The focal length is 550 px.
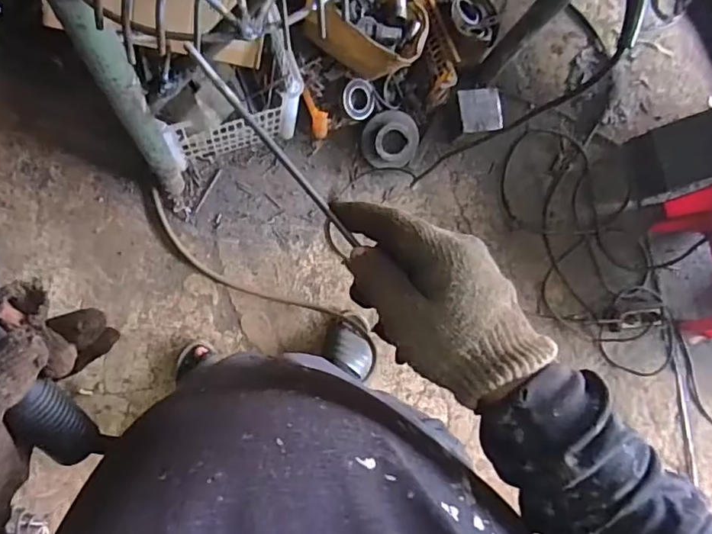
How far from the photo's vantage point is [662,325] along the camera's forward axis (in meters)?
1.377

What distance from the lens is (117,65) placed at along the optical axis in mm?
635

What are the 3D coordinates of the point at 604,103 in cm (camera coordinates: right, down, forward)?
(61.6, -40.9, 139.7)

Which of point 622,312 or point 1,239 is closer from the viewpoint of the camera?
point 1,239

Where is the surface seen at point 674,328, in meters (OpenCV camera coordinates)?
(0.801, 0.155, 1.420)

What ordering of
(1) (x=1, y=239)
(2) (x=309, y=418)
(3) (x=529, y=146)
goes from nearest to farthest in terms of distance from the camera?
(2) (x=309, y=418) → (1) (x=1, y=239) → (3) (x=529, y=146)

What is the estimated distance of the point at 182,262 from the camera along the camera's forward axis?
122.0 cm

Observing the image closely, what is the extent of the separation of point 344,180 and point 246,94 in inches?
12.24

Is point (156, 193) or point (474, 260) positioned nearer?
point (474, 260)

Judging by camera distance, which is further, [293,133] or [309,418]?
[293,133]

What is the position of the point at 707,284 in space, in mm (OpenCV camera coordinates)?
(867, 42, 1398)

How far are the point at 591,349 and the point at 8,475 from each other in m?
1.337

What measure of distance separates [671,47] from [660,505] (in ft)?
4.898

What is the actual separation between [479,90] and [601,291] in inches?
22.90

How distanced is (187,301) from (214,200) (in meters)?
0.241

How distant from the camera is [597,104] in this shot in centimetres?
139.0

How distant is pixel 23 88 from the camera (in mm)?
1168

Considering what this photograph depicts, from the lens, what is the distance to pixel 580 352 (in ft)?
4.562

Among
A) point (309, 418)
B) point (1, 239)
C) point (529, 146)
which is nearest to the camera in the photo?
point (309, 418)

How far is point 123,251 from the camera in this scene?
1.205m

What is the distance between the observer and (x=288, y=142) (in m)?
1.255

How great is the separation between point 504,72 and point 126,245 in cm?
101.4

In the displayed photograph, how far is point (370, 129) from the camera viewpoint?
4.150 feet
